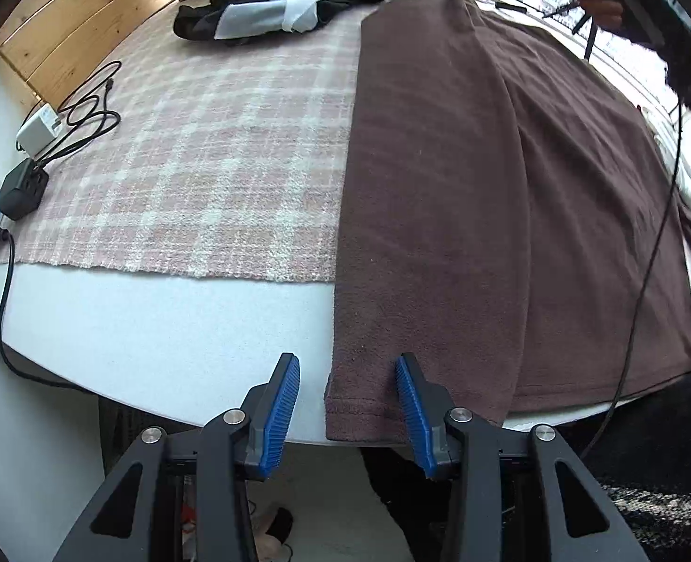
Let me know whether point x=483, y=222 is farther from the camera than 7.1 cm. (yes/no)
Yes
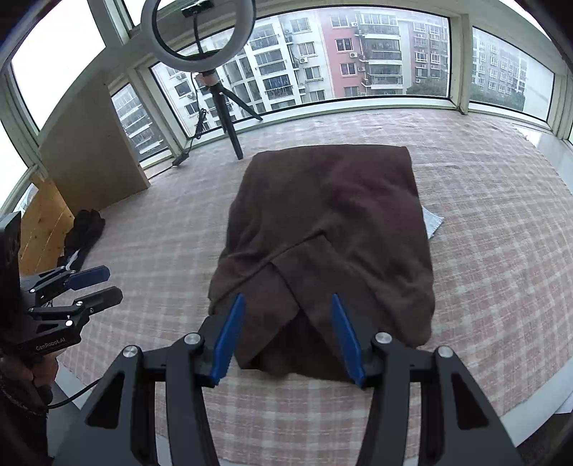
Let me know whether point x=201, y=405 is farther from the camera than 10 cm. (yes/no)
No
